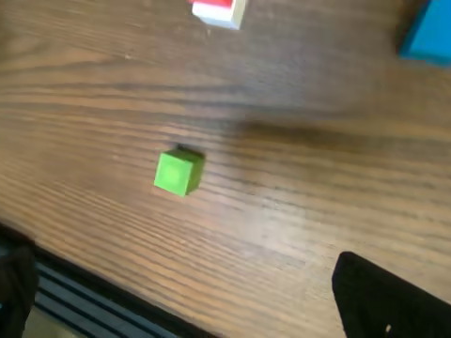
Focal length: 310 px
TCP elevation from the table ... 5.4 inches
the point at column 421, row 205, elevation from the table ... 0.0 inches
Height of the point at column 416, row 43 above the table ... 1.0 inches
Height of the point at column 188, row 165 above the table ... 1.0 inches
